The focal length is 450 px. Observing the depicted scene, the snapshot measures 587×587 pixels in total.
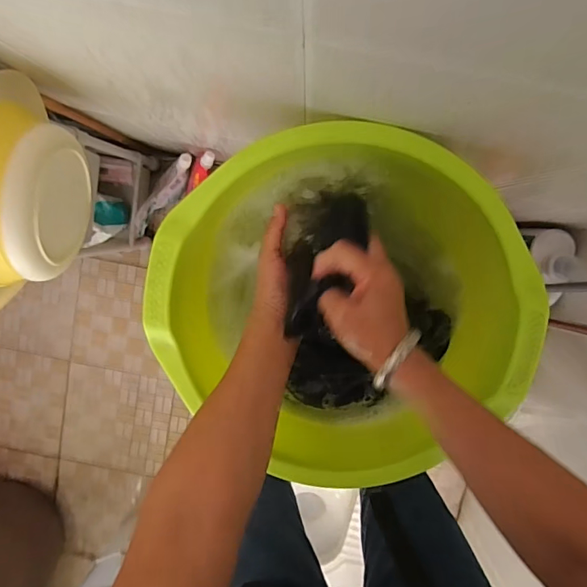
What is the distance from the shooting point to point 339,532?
1.447 meters

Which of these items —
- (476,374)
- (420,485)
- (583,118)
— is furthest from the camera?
(583,118)

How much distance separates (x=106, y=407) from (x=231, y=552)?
1.064 metres

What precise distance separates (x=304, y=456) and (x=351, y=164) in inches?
13.99

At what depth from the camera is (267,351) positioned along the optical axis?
1.488ft

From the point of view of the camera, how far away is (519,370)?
1.557 ft

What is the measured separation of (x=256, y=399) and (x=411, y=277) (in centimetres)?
29.0

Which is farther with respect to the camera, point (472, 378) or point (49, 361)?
point (49, 361)

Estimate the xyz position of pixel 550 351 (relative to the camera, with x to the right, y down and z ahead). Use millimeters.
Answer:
(552, 125, 958)

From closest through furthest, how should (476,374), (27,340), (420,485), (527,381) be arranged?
(527,381)
(476,374)
(420,485)
(27,340)

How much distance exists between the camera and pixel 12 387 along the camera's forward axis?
1.330 m

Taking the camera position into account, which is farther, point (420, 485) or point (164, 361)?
point (420, 485)

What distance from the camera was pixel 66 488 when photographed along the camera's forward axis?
4.413 ft

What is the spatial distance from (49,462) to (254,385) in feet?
3.948

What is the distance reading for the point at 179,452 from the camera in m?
0.375

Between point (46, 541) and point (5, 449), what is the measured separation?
0.304 m

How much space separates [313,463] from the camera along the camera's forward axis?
0.536 m

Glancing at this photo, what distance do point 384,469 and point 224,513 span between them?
9.19 inches

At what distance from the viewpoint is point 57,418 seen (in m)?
1.337

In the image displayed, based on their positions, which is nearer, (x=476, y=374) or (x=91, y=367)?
(x=476, y=374)

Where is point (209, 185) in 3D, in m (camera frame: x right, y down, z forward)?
(-0.088, -0.114, 0.468)

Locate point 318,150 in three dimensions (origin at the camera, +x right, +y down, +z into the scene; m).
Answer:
(0.029, -0.165, 0.516)

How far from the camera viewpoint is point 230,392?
0.417 m
